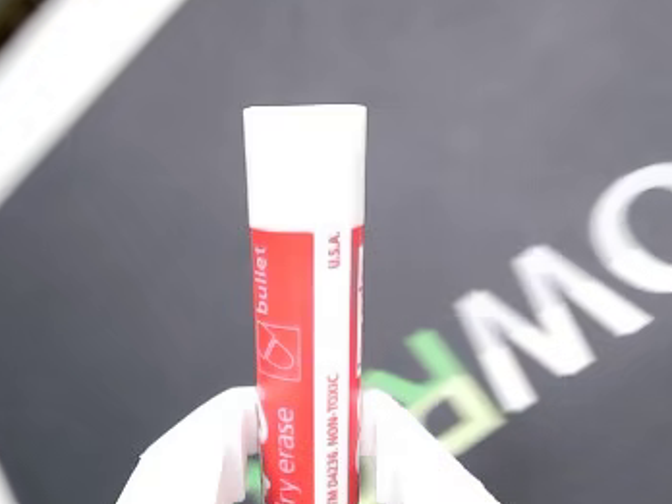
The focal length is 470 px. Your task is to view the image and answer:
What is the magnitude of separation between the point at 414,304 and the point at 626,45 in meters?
0.13

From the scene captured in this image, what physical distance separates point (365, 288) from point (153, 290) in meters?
0.12

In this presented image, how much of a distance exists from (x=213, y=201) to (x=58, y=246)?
11.5 centimetres

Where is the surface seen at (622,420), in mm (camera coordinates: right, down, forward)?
(99, 59, 169)

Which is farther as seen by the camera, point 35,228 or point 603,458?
point 35,228

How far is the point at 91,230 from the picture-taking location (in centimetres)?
28.1

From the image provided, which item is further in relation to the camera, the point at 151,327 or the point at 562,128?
the point at 151,327

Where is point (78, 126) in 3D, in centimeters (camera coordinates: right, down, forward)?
(-16.8, -8.1, 30.4)

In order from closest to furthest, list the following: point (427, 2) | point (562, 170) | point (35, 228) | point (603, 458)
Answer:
point (603, 458), point (562, 170), point (427, 2), point (35, 228)

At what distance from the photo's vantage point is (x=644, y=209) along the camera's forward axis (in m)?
0.18

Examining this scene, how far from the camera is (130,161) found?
0.922 feet

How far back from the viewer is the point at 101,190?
0.28m

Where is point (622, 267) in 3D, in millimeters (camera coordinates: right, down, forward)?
(103, 6, 180)

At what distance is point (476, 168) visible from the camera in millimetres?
210

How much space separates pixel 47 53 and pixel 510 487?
1.232 feet

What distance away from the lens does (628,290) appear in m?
0.18

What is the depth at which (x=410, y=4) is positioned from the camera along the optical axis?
0.784 ft

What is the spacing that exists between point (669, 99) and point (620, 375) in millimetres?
102

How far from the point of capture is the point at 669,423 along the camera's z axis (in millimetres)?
163

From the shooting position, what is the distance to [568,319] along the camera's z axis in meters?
0.18

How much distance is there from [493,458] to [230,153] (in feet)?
0.63

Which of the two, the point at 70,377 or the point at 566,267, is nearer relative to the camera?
the point at 566,267

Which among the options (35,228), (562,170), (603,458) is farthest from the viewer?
(35,228)
